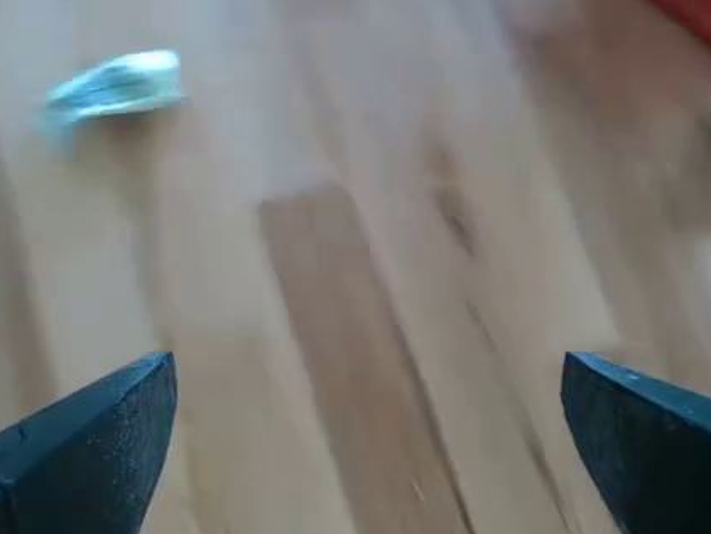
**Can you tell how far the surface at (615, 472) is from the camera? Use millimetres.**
about 92 mm

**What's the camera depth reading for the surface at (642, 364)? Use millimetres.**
about 239 mm

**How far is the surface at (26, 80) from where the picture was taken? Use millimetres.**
about 210 mm

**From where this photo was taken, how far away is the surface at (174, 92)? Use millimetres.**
about 221 mm

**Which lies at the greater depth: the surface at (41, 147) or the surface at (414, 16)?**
the surface at (414, 16)

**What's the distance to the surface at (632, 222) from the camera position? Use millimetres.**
about 250 mm

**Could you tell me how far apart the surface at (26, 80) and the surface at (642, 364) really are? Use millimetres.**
about 281 mm

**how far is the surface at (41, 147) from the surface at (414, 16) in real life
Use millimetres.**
about 168 mm

